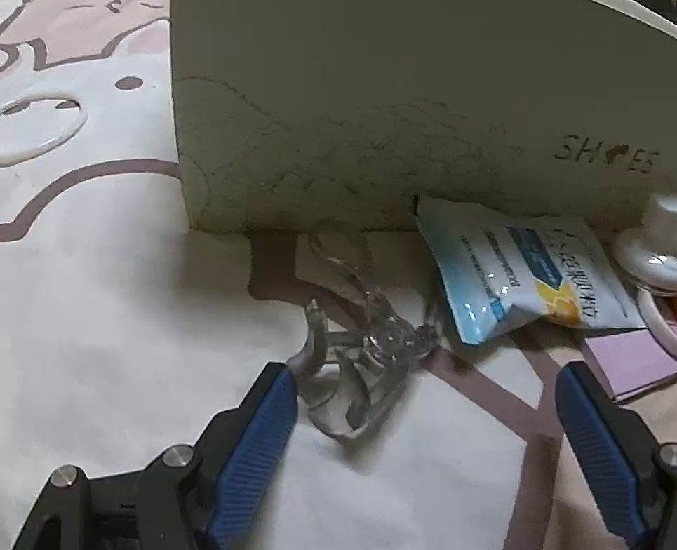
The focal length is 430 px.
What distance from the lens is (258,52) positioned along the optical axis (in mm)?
119

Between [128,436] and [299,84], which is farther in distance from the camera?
[299,84]

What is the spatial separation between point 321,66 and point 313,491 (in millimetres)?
125

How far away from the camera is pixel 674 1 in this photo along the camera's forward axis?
16.22 inches

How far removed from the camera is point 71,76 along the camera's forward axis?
243 mm

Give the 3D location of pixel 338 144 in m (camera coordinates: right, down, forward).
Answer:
(-0.001, -0.046, 0.149)

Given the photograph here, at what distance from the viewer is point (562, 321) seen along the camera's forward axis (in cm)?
14.0

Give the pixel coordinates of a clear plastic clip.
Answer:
(356, 372)

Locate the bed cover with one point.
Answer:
[41,337]

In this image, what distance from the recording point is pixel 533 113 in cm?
14.3

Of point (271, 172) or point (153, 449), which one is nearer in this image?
point (153, 449)

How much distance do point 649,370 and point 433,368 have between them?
0.091 metres

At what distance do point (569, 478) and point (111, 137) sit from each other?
256mm

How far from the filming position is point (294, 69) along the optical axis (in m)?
0.125

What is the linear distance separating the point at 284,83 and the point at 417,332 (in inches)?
3.68

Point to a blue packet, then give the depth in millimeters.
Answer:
(517, 273), 146 millimeters

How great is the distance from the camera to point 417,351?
0.453ft

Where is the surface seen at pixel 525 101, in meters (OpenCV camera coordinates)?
(0.067, -0.064, 0.139)

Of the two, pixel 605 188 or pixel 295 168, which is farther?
pixel 605 188

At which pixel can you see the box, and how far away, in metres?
[426,71], 0.128 metres

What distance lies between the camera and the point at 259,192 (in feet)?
0.532
